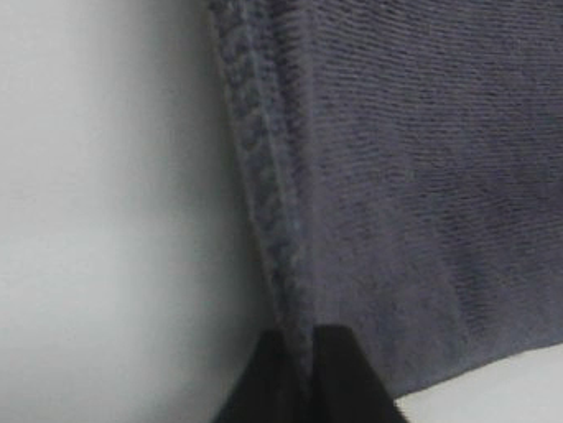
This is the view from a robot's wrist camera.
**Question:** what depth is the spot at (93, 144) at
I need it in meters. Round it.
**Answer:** 0.14 m

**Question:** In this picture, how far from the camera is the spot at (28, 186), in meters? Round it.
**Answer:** 0.13 m

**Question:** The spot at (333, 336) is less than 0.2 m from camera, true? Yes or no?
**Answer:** Yes

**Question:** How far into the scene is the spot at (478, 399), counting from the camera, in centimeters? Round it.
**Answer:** 19 cm

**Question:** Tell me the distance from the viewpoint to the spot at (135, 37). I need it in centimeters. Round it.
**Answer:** 14 cm

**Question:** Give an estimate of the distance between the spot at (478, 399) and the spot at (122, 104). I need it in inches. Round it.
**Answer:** 4 in

